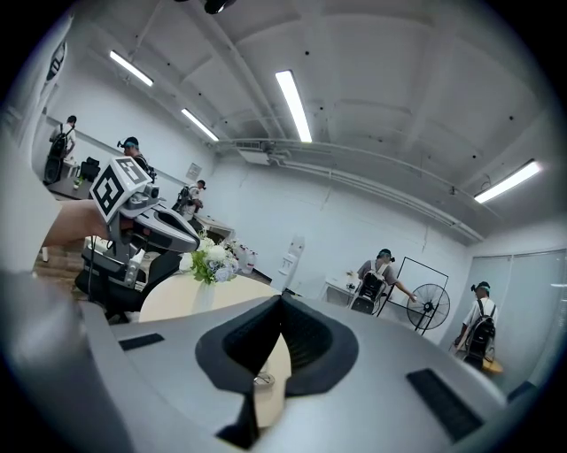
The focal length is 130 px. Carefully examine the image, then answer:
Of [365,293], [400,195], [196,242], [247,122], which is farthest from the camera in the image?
[247,122]

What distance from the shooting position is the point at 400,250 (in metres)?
2.296

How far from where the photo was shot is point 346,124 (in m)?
2.139

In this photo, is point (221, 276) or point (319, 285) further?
point (319, 285)

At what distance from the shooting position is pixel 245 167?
4001 mm

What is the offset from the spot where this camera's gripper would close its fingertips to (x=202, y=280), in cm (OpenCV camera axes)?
(-26.2, 11.6, 28.8)

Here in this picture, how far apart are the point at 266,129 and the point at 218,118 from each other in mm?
1525

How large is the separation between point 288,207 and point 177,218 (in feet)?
10.279

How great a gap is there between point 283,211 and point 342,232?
1.469m

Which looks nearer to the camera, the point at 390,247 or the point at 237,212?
the point at 390,247

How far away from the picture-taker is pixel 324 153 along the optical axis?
2.646 m

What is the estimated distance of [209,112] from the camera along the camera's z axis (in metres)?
2.580

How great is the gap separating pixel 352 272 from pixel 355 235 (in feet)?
2.604

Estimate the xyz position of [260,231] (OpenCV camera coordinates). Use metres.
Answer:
(-0.583, 0.044, 3.382)

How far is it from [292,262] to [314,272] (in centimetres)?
55.5

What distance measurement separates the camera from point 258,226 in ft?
11.225

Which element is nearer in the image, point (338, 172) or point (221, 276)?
point (221, 276)

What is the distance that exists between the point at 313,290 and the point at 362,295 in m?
1.262

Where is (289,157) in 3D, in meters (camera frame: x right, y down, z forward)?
(0.157, -1.769, 3.058)

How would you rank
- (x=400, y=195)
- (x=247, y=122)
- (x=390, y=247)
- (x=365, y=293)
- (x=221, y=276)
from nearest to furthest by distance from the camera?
1. (x=221, y=276)
2. (x=365, y=293)
3. (x=400, y=195)
4. (x=390, y=247)
5. (x=247, y=122)

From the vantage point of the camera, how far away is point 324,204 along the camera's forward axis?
3.013m

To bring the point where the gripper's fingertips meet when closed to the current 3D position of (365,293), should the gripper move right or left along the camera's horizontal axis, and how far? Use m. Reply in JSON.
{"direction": "right", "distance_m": 1.213}

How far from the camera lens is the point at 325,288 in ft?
7.298

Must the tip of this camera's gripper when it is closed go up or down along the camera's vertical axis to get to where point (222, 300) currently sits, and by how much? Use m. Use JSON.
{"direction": "down", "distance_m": 0.353}

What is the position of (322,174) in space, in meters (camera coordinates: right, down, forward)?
(0.840, -1.181, 2.691)

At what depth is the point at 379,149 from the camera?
2.345 m

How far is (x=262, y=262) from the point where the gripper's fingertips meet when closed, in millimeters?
3234
